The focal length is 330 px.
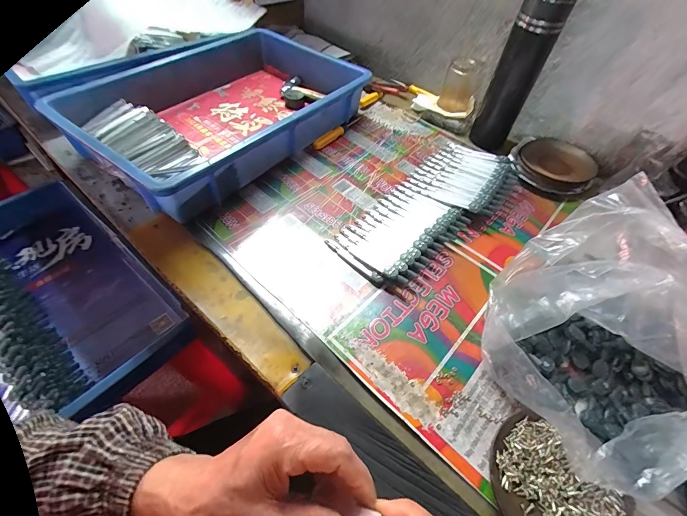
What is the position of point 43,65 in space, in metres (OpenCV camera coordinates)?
(-0.571, -0.366, 0.619)

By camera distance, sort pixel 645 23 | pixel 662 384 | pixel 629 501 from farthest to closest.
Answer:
pixel 645 23, pixel 662 384, pixel 629 501

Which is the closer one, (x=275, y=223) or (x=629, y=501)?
(x=629, y=501)

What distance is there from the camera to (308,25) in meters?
0.776

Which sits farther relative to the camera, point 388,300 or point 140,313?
point 140,313

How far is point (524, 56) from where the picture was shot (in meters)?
0.486

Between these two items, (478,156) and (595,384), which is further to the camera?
(478,156)

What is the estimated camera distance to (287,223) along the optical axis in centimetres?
44.4

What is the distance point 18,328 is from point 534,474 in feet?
2.041

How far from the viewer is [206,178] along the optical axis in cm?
39.5

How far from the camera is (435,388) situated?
0.329m

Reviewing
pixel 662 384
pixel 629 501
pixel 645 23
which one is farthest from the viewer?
pixel 645 23

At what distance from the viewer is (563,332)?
0.363 metres

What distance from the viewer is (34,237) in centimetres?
59.8

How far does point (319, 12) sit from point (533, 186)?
2.049ft

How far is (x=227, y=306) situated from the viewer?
36.5cm

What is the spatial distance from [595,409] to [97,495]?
16.76 inches

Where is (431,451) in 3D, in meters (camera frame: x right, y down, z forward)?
(0.080, 0.175, 0.294)

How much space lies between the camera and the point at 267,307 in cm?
36.8

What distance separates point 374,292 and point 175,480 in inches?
10.11

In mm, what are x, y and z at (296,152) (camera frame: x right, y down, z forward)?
(-76, -170, 527)

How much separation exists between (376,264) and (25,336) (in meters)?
0.472

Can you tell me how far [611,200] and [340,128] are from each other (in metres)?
0.408
